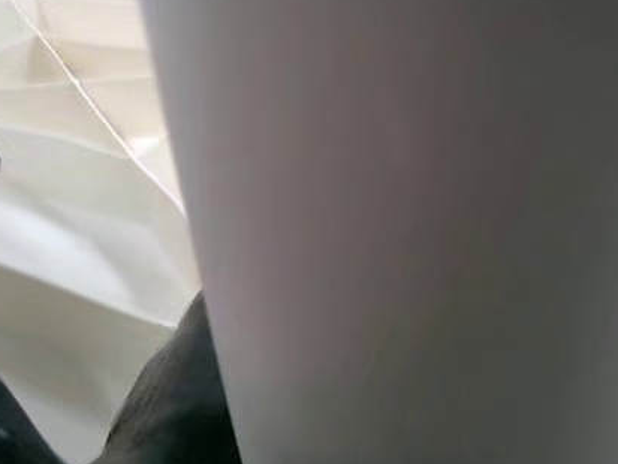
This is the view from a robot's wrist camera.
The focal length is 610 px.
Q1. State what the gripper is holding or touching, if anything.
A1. It isn't clear that the gripper is holding anything, as a blurry grey surface blocks most of the view.

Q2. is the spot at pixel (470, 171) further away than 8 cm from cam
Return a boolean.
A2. False

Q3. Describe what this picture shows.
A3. A smooth, out-of-focus grey surface covers the centre and right, while the left side shows pale, creased material with a dark rounded shape below it.

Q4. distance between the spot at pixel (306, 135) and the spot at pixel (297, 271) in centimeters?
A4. 1.4 cm.

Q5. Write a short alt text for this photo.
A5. A blurry grey surface fills most of the frame, beside a dark shape and creased pale material.

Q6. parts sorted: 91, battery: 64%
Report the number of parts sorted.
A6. 91 parts

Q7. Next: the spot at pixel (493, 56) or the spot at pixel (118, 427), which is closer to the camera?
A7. The spot at pixel (493, 56).

